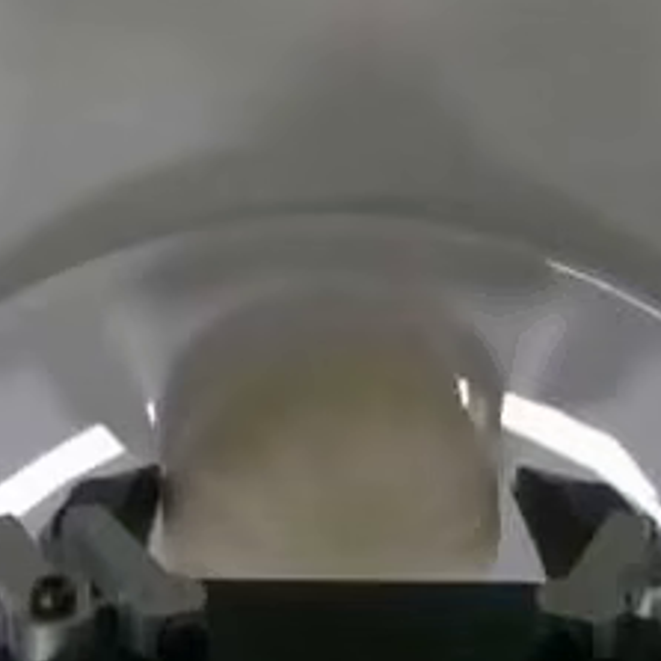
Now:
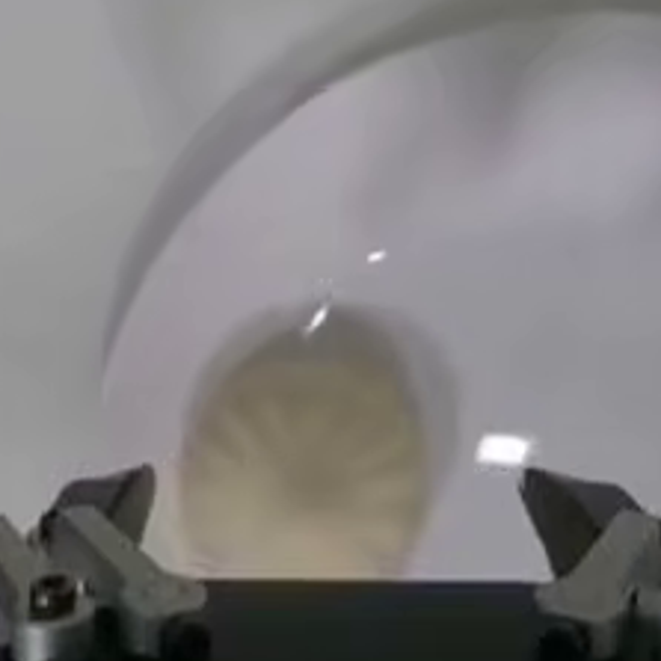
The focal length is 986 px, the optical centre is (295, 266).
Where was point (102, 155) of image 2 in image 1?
out of view
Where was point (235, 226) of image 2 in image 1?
out of view
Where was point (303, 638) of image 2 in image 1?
on the gripper
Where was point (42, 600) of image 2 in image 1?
on the gripper
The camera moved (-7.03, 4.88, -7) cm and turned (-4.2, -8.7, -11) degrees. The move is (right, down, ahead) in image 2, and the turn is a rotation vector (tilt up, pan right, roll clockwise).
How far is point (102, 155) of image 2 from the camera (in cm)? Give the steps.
Same point in image 1: out of view, so can't triangulate
Depth by eye ≈ 32.9 cm
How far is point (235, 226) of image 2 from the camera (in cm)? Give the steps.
Same point in image 1: out of view, so can't triangulate
Depth by eye ≈ 30.5 cm
